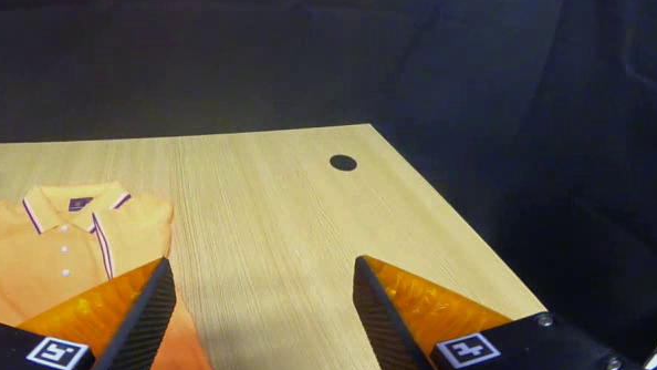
Is the separation between pixel 263,348 and the camera under 500 millimeters? (yes/no)
Answer:
yes
Which is closest to the camera between pixel 112,116 and pixel 50,26?
Answer:
pixel 50,26
Am I right that pixel 179,36 is closer to the camera than pixel 465,174, or not? (yes/no)
Answer:
yes
